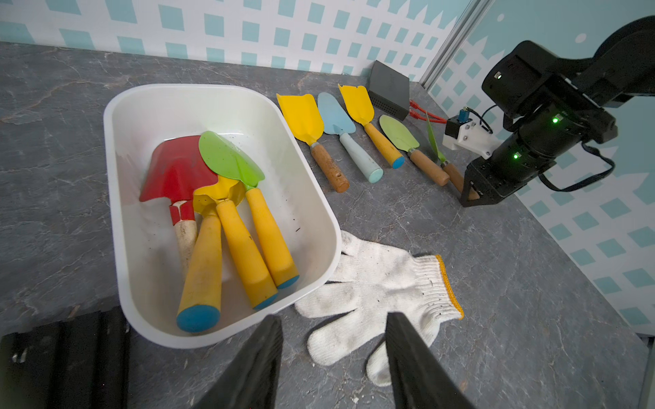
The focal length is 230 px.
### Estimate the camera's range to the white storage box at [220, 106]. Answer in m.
0.278 m.

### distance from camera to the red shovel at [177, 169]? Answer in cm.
22.9 cm.

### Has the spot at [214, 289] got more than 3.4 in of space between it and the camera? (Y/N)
Y.

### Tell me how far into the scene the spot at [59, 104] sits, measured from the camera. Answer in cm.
25.7 cm.

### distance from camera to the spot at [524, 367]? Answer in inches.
11.3 in.

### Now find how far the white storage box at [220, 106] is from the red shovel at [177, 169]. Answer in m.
0.094 m.

